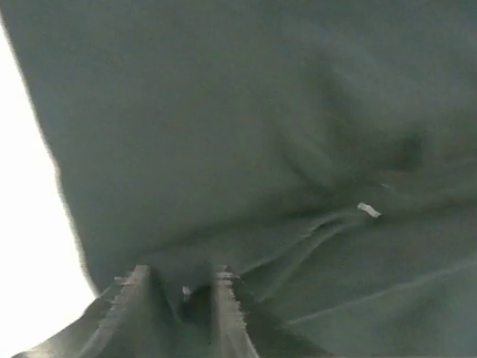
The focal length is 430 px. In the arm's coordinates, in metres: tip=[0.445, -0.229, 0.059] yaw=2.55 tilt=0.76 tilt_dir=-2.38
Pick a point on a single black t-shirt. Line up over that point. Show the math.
Single black t-shirt: at (282, 123)
Spot straight below the gripper: (166, 280)
Offset right in the image ~ 0.049 m
Offset up in the image ~ 0.064 m
Image right, in the arm's axes = (cos(yaw), sin(yaw)) = (cos(2.55), sin(2.55)) = (-0.830, 0.558)
Image up, in the arm's axes = (-sin(yaw), cos(yaw)) = (-0.558, -0.830)
Move = offset right * image right + offset up * image up = 0.049 * (-0.830, 0.558) + 0.064 * (-0.558, -0.830) = (-0.076, -0.026) m
Target = tip + move = (0.445, -0.229) + (-0.076, -0.026) = (0.369, -0.255) m
Distance to move = sqrt((-0.076)**2 + (-0.026)**2) = 0.080 m
Lined up before the move (within 0.02 m)? 0.080 >= 0.02, so no
